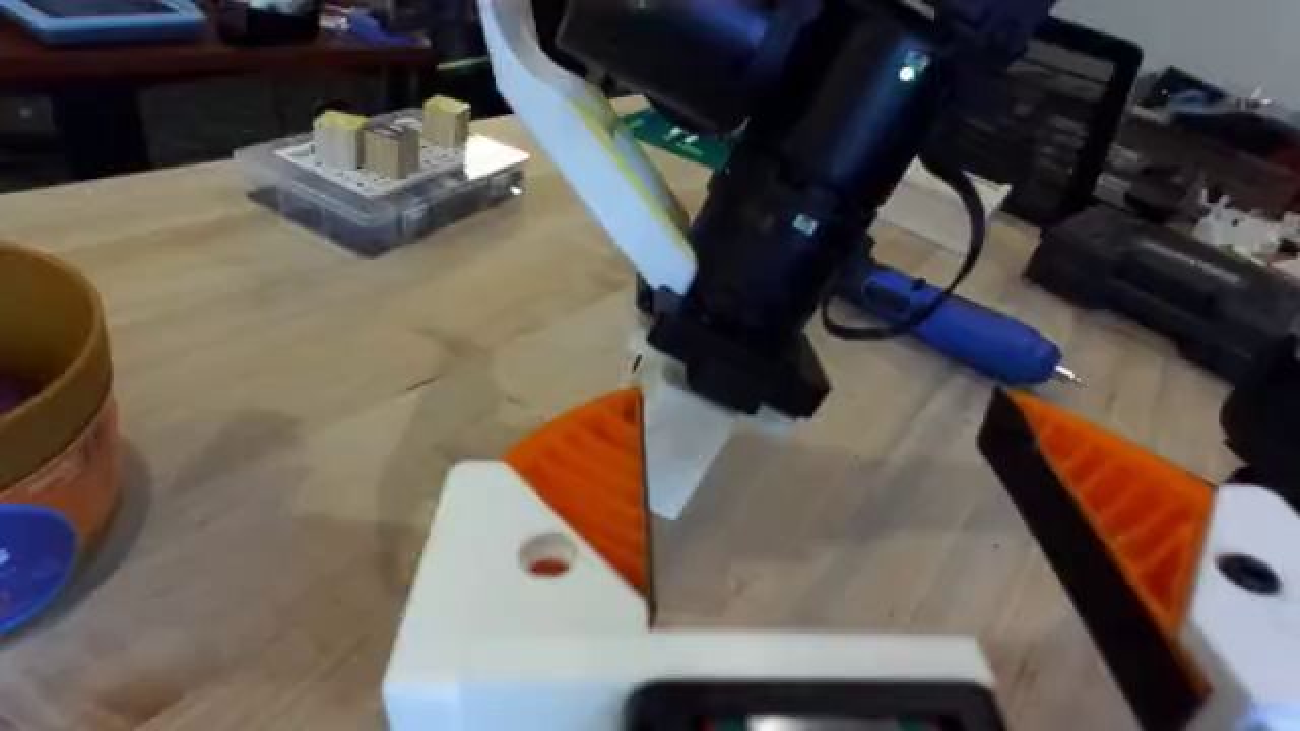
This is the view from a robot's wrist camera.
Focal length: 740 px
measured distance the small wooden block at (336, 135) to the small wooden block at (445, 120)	101 mm.
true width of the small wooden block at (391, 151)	39 mm.
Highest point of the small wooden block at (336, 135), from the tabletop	66 mm.
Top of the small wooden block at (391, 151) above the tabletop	67 mm.
